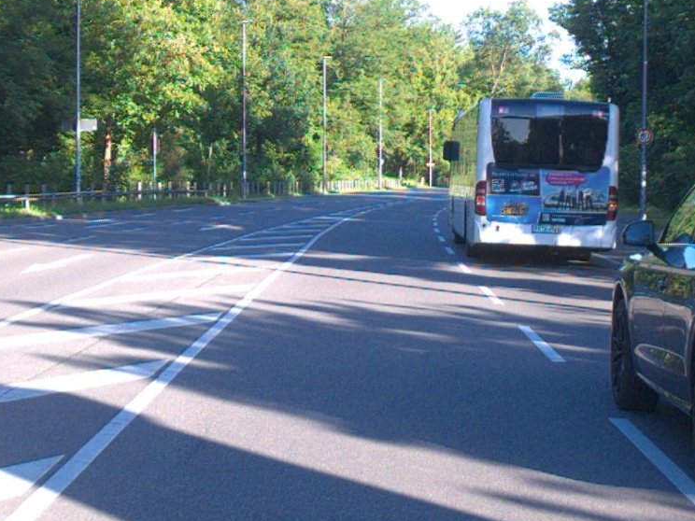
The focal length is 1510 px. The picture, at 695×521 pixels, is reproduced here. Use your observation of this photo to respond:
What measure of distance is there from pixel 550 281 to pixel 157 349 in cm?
1160

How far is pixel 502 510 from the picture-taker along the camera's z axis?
23.6ft

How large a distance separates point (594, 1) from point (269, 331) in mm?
66751

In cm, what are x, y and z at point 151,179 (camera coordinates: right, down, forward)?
(-986, -385, 7565)

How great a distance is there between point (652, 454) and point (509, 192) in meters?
17.4

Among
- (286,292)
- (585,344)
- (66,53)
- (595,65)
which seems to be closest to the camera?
(585,344)

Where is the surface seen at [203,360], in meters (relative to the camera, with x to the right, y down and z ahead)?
(-1.20, 0.80, 12.66)

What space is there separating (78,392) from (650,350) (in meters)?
3.95

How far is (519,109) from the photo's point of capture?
2607cm

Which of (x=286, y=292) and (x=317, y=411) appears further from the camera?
(x=286, y=292)

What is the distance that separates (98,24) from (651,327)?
58665mm

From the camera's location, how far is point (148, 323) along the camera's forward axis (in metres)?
15.6

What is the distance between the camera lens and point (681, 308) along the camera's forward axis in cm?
849

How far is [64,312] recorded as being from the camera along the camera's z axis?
16661 mm

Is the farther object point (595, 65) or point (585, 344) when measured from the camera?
point (595, 65)

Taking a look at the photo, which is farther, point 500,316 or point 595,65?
point 595,65

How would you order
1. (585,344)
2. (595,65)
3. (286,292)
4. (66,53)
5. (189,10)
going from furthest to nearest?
(595,65)
(189,10)
(66,53)
(286,292)
(585,344)

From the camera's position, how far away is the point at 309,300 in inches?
748

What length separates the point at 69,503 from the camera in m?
7.17

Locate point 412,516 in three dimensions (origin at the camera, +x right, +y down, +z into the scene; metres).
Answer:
(0.30, 1.13, 7.05)

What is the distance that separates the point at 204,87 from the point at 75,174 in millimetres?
10236

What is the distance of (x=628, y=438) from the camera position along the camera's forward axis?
9367 millimetres

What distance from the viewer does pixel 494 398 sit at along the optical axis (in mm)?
10940
